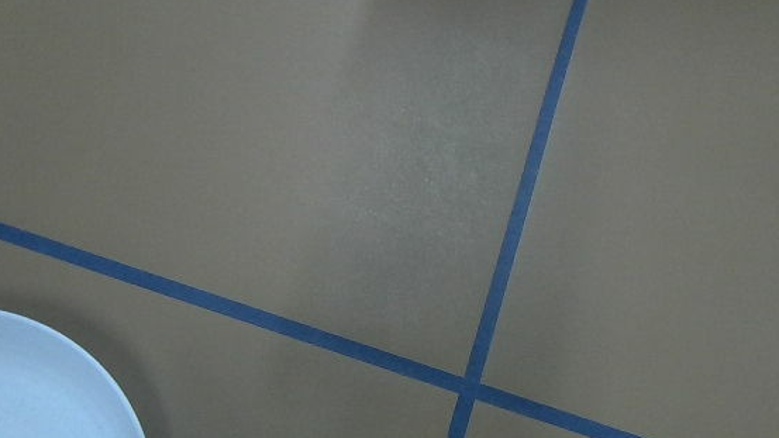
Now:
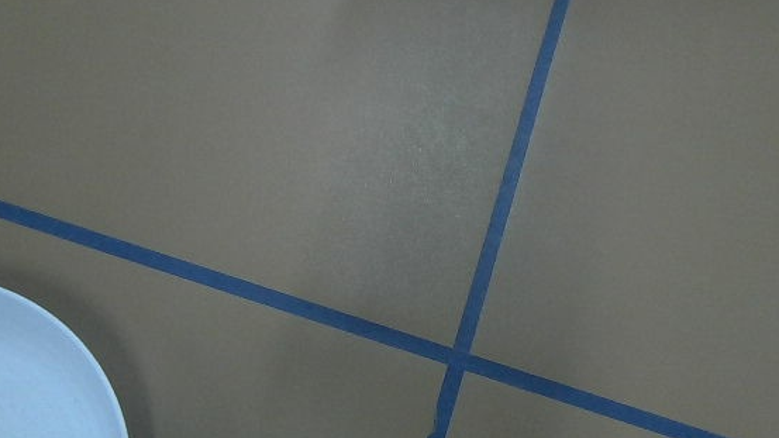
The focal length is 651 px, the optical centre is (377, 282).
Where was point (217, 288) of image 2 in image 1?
[236, 318]
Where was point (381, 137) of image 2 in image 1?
[394, 171]
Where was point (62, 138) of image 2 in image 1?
[87, 171]
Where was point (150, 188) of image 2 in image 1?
[171, 220]
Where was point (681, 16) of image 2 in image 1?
[685, 51]
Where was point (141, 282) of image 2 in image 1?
[163, 312]
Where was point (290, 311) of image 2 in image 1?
[307, 341]
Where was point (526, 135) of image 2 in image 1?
[534, 169]
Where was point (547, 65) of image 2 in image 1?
[555, 100]
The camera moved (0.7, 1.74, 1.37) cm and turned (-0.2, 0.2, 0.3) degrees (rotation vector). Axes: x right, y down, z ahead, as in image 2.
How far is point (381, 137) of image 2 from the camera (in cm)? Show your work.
In image 1: (394, 171)
Lens distortion: small
Without the rotation = (394, 171) rotated by (0.2, -0.2, -0.3) degrees = (391, 169)
Disparity in y = 169 - 137 = 32 px
Pixels from centre = 169 - 282 = -113 px
Depth = (focal length · move down - pixels from centre · move ahead) / disparity = (651 · 1.74 - (-113) · 1.37) / 32 = (1132.74 - (-154.81)) / 32 = 1287.55 / 32 = 40.2 cm
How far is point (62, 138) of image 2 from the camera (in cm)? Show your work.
In image 1: (87, 171)
Lens distortion: small
Without the rotation = (87, 171) rotated by (0.2, -0.2, -0.3) degrees = (84, 170)
Disparity in y = 170 - 138 = 32 px
Pixels from centre = 170 - 282 = -112 px
Depth = (focal length · move down - pixels from centre · move ahead) / disparity = (651 · 1.74 - (-112) · 1.37) / 32 = (1132.74 - (-153.44)) / 32 = 1286.18 / 32 = 40.2 cm
